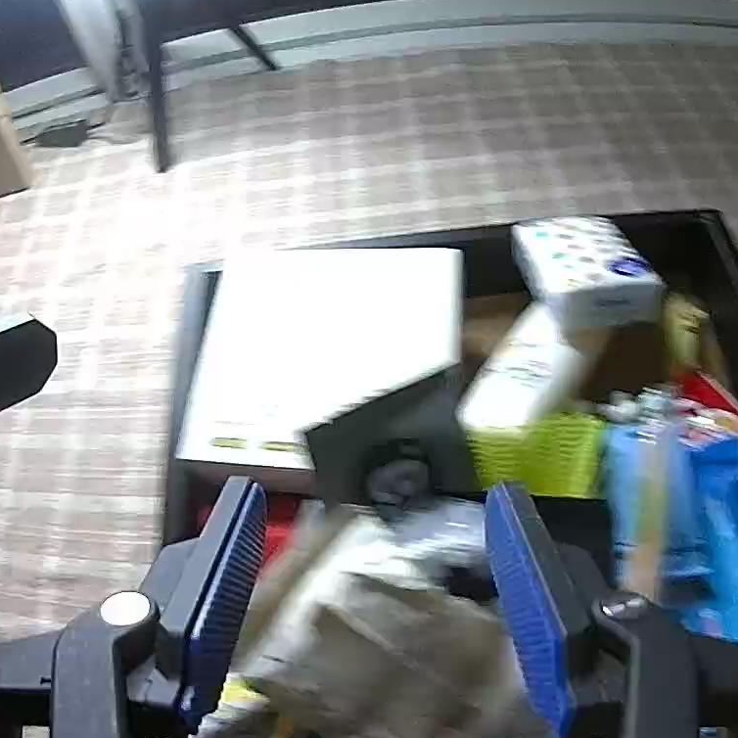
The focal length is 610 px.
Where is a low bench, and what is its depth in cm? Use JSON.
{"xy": [736, 276], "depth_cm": 28.8}
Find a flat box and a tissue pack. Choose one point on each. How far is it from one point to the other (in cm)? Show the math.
Flat box: at (333, 328), depth ≈ 28.1 cm
Tissue pack: at (587, 271), depth ≈ 26.5 cm
Gap across the image ≈ 12.0 cm
Depth gap = 28.1 − 26.5 = 1.6 cm
Total distance = √(gap across the image² + depth gap²) = √(12.0² + 1.6²) = 12.1 cm
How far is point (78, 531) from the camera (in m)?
0.31
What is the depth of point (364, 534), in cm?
17.8
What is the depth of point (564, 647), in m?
0.07
